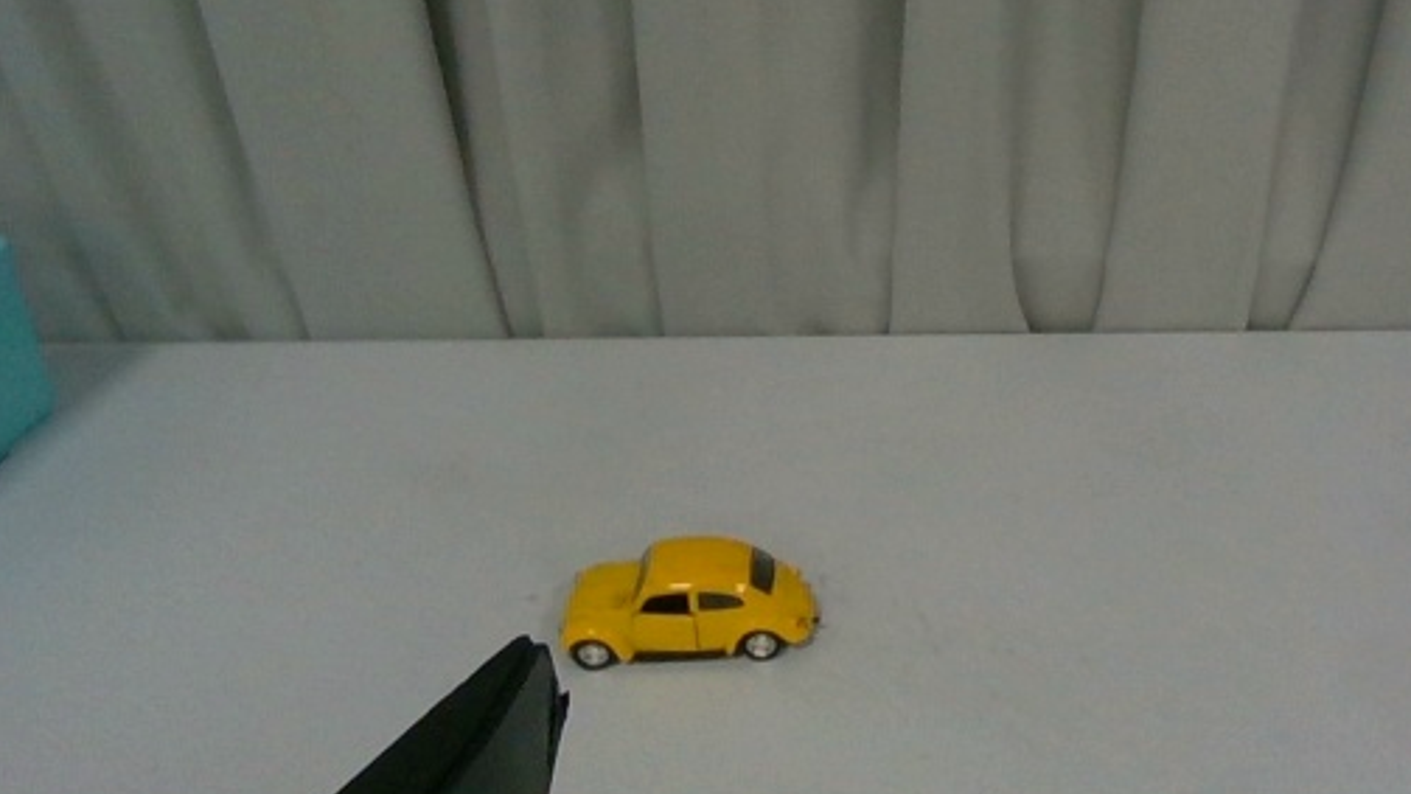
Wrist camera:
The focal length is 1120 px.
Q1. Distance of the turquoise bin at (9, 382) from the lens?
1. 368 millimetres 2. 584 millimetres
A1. 2.

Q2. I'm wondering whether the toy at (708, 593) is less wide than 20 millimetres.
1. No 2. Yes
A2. 1.

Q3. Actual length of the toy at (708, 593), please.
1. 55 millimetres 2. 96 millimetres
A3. 2.

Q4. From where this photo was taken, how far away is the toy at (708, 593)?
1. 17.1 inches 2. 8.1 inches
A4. 1.

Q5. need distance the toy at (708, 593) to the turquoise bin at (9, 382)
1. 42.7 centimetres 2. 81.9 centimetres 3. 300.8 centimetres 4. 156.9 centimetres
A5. 1.

